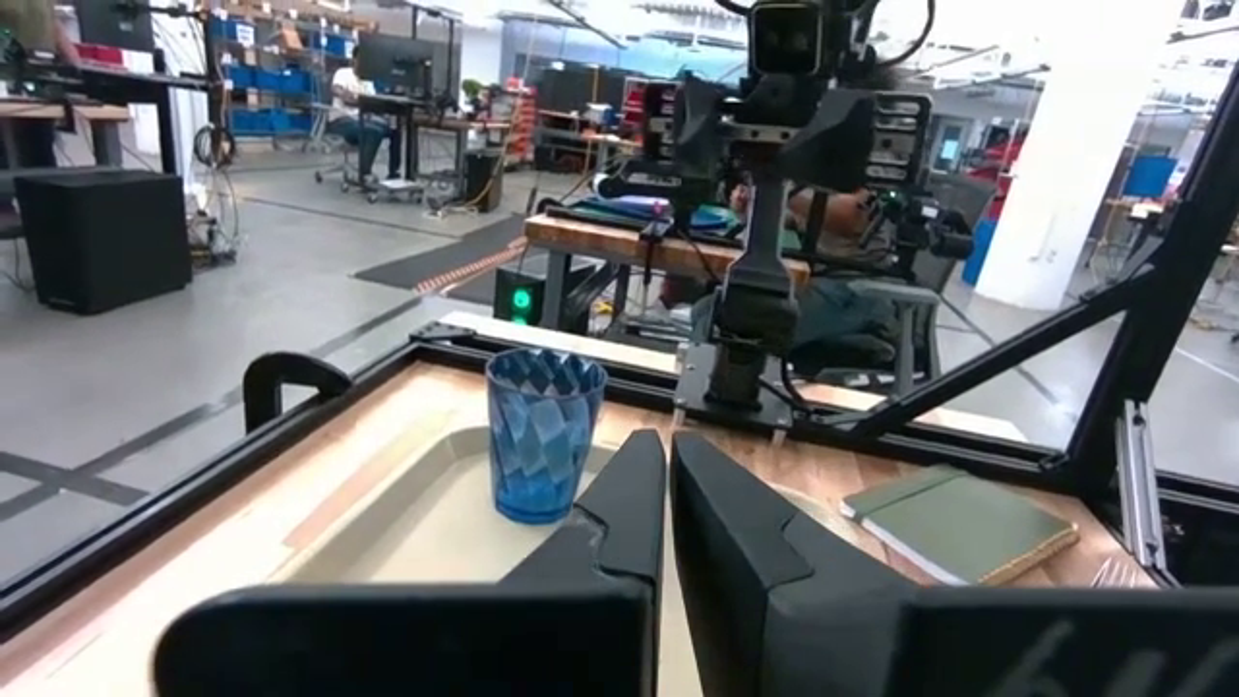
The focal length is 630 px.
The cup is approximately 0.070 m in width.
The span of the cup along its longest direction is 0.129 m.
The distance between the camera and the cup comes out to 0.438 m.
